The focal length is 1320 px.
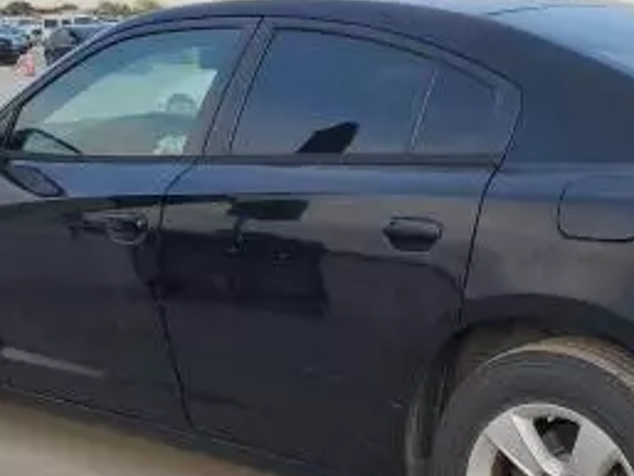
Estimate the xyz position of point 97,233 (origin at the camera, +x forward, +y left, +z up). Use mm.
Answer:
(3759, 599, 10)

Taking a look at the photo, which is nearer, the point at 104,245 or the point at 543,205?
the point at 543,205

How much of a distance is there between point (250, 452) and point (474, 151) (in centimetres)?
105

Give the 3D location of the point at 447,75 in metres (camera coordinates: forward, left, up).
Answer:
(3.09, -0.30, 0.38)

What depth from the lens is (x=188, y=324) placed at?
3.49 m

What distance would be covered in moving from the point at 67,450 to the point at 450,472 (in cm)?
183

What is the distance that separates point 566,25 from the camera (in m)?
3.18

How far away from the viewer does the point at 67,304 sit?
3.88 meters

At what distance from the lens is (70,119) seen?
4.14m

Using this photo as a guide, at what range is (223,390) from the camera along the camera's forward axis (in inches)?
136

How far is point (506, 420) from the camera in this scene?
280cm

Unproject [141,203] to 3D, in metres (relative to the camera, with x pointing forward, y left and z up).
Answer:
(3.62, 0.46, 0.09)

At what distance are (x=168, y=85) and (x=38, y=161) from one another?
1.72ft

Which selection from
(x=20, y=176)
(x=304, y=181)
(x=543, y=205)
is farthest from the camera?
(x=20, y=176)

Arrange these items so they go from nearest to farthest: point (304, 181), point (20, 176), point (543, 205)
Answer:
1. point (543, 205)
2. point (304, 181)
3. point (20, 176)

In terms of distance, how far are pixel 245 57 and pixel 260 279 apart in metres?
0.64

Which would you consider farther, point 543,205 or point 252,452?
point 252,452

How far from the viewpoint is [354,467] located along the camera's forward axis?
320cm

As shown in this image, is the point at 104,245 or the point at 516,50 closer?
the point at 516,50

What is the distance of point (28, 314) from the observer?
159 inches

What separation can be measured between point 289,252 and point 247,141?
1.25 feet

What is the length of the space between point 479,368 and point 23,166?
182 centimetres

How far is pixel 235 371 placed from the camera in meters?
3.41
